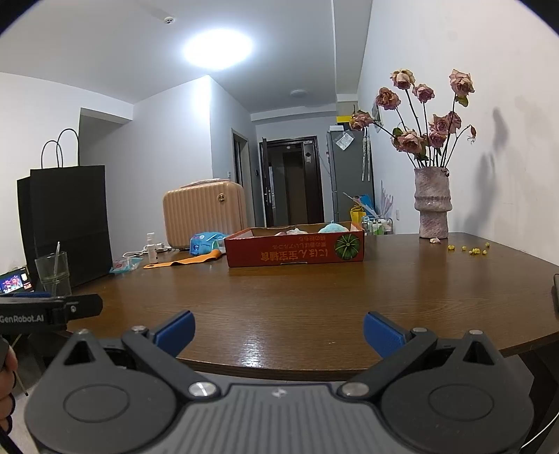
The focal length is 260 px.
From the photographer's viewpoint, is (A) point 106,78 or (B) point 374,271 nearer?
(B) point 374,271

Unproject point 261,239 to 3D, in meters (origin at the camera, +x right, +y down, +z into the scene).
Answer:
(-0.043, -0.029, 0.595)

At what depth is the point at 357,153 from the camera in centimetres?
312.1

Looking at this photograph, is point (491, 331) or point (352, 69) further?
point (352, 69)

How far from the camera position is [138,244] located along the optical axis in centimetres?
344.0

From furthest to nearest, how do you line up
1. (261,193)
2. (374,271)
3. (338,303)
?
(261,193), (374,271), (338,303)

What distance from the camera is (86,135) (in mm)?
3264

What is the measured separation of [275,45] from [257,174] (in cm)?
274.4

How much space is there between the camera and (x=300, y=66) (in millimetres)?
2874

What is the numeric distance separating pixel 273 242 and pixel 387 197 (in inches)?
85.13

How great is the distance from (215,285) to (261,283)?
0.295 feet

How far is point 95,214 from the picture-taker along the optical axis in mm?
597

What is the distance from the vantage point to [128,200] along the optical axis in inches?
131.12

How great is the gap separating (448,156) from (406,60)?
74.9cm

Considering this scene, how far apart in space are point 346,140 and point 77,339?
352.3cm

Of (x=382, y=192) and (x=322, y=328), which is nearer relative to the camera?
(x=322, y=328)

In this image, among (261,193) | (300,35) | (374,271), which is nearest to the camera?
(374,271)

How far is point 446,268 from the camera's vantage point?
0.45m

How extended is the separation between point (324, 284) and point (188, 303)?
23.6 centimetres

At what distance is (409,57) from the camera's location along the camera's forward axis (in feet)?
3.38

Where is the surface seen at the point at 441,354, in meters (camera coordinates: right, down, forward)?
(0.056, 0.036, 0.073)

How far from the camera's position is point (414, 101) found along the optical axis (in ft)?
3.91

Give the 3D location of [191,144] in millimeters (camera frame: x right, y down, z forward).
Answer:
(-1150, -1403, 3033)
